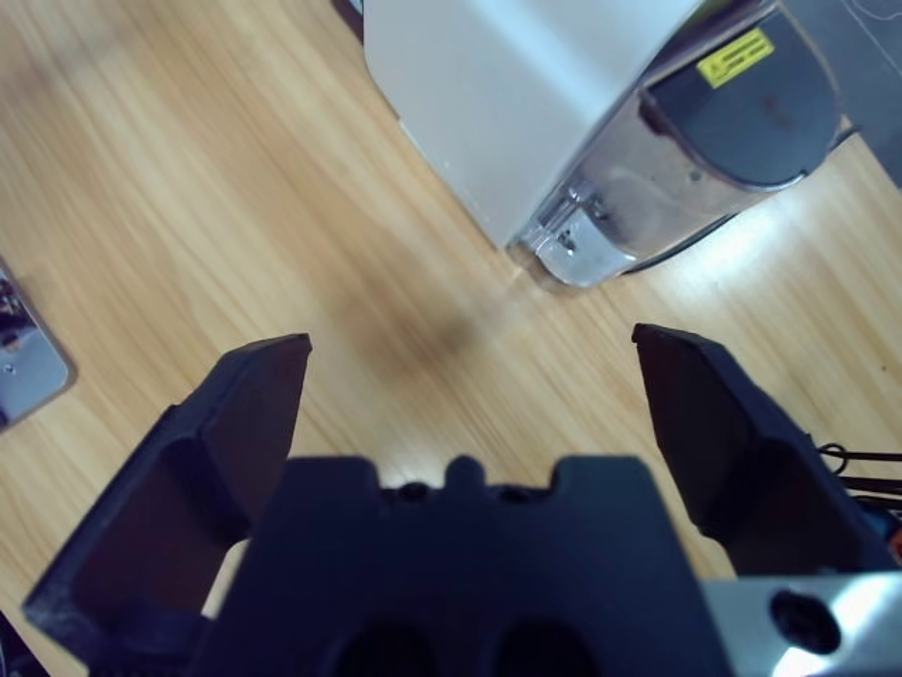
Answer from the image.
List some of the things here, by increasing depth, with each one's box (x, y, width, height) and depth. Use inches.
- silver metal plate: [703, 573, 199, 104], 1.7 in
- white and silver machine: [357, 0, 483, 288], 7.6 in
- silver metal plate: [0, 268, 73, 162], 9.3 in
- silver metal plate: [536, 209, 100, 80], 10.3 in

